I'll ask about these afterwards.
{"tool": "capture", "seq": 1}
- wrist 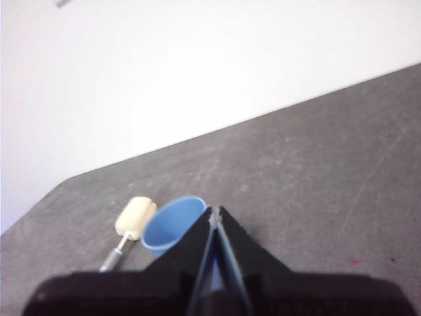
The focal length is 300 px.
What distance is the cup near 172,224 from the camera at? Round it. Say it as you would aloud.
thirty-seven centimetres
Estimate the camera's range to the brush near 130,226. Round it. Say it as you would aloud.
fifty-two centimetres
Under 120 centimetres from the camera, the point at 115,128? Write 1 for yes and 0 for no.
1
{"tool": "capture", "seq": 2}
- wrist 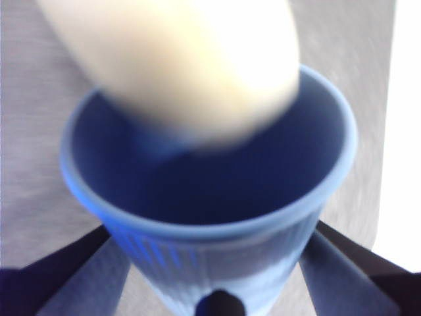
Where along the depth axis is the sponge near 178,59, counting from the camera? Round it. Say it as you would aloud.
eleven centimetres
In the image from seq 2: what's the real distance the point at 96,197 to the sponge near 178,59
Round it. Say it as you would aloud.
seven centimetres
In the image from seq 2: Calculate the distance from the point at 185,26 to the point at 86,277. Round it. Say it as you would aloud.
eleven centimetres
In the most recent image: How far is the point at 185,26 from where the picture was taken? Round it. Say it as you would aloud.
thirteen centimetres
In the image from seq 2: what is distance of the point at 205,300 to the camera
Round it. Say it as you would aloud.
eight centimetres
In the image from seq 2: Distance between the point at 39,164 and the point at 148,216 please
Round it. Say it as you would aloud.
eight centimetres
